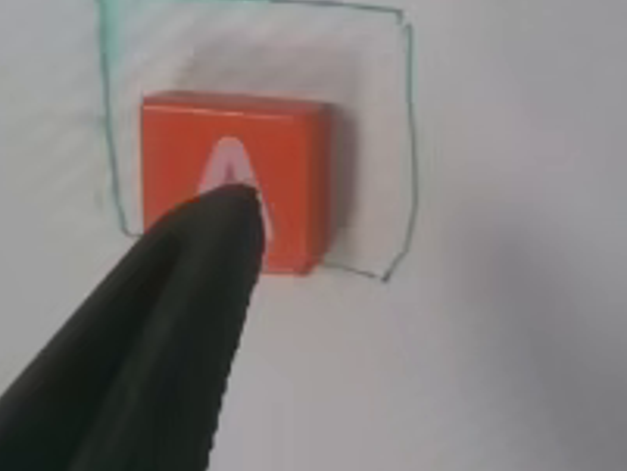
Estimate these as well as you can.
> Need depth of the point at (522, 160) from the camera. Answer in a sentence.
The z-distance from the camera to the point at (522, 160) is 0.185 m.
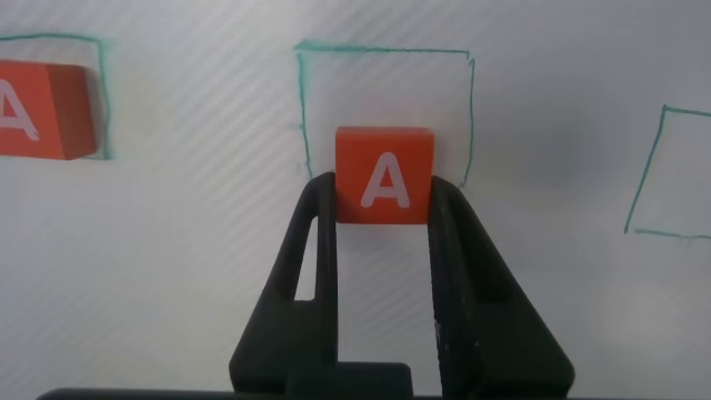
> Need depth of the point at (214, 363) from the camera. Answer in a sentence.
The z-distance from the camera to the point at (214, 363) is 0.160 m.
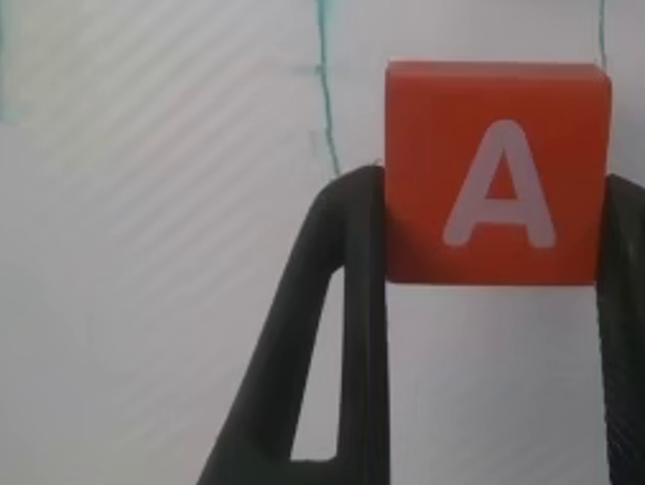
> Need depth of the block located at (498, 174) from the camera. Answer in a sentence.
The z-distance from the camera to the block located at (498, 174) is 0.110 m.
